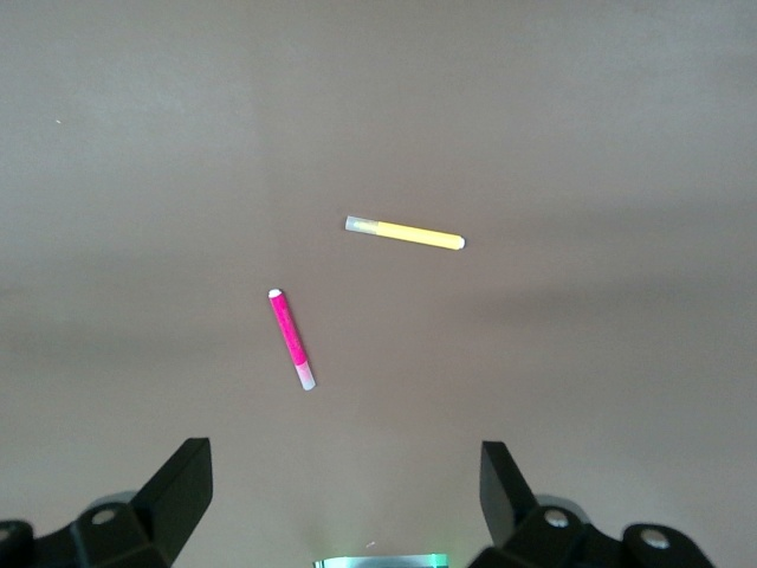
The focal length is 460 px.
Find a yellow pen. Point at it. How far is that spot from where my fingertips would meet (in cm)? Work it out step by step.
Where the fingertips would meet: at (351, 452), depth ≈ 16.4 cm
Yellow pen: at (361, 225), depth ≈ 50.6 cm
Ahead = object depth - fingertip depth = 50.6 - 16.4 = 34.2 cm
Right of the fingertips ≈ -1.1 cm
Down from the fingertips ≈ -12.6 cm
Distance = sqrt(ahead^2 + right^2 + down^2) = sqrt(34.2^2 + (-1.1)^2 + (-12.6)^2) = 36.5 cm
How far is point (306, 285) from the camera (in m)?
0.53
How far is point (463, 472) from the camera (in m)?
0.60
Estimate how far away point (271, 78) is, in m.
0.47
